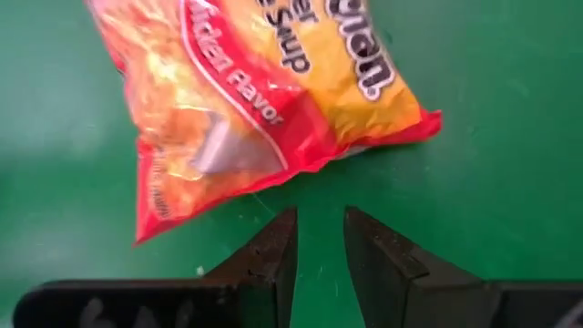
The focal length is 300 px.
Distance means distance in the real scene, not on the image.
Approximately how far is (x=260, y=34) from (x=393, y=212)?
8.4cm

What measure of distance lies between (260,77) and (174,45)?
0.035 metres

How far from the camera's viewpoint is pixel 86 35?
162 mm

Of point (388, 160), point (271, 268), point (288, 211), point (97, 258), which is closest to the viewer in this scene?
point (271, 268)

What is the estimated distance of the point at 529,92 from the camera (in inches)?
4.34

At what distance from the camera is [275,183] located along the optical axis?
0.367 feet

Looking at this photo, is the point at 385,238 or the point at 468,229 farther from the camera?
the point at 468,229

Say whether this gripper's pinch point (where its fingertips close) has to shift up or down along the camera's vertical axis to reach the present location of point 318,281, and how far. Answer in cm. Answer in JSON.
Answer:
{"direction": "down", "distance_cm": 2.9}

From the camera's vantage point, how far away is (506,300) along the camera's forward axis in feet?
0.116

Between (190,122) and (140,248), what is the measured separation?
76 millimetres

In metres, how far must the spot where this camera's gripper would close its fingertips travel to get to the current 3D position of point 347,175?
0.024

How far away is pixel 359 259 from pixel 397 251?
0.019m

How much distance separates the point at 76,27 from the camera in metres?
0.164

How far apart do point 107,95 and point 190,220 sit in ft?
0.272

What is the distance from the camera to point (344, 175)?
0.124 meters

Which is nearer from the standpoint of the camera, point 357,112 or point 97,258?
point 357,112

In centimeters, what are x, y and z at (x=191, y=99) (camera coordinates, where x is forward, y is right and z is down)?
(10.5, -3.6, -2.4)

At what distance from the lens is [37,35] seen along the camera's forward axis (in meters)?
0.170

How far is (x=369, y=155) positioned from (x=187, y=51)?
0.080 meters

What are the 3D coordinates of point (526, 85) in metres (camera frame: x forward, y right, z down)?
(0.111, 0.088, -0.031)

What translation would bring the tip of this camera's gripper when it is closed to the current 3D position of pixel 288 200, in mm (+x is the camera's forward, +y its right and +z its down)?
(19, -13, -4)

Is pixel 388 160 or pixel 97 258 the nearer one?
pixel 388 160

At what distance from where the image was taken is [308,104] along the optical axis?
4.16 inches

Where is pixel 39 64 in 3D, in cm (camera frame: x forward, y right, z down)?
(16.7, -14.6, -5.9)

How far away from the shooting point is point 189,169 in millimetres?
110

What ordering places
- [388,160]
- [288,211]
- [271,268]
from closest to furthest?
[271,268], [288,211], [388,160]

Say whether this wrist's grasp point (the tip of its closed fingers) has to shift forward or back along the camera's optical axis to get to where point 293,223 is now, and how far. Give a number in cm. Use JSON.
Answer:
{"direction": "back", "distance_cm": 2.0}
